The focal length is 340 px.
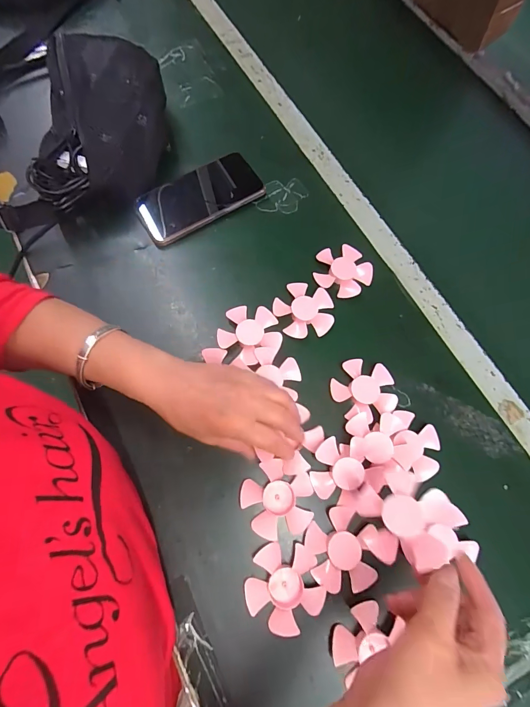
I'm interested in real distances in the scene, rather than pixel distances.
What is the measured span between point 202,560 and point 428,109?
1036 millimetres

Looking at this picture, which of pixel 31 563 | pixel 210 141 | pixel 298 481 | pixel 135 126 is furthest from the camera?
pixel 210 141

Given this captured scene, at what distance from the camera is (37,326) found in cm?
29.2

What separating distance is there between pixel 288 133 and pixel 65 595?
56.6 cm

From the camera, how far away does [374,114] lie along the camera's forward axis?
913 mm

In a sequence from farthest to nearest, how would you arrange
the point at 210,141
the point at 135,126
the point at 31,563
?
1. the point at 210,141
2. the point at 135,126
3. the point at 31,563

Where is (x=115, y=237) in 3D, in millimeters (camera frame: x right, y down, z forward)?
(-192, -150, 433)

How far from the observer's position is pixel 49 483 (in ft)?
0.657

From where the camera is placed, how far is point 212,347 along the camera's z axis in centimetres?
38.3

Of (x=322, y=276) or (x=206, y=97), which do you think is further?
(x=206, y=97)

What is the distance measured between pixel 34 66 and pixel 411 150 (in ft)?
2.896

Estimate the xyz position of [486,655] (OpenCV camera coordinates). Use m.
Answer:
(0.140, 0.190, 0.212)

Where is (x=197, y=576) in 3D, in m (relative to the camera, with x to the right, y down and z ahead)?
(-0.063, 0.209, 0.316)

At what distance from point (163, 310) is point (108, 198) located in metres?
0.155

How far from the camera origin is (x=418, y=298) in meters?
0.425

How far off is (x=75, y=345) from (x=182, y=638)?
27.8 cm

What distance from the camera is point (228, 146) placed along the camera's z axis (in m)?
0.460

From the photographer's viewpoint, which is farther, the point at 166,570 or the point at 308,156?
the point at 308,156

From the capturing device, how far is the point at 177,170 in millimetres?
449

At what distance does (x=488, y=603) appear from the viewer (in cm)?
23.6

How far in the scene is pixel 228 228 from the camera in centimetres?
44.4

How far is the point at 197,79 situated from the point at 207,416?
0.534 m

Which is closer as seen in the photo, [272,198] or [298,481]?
[298,481]
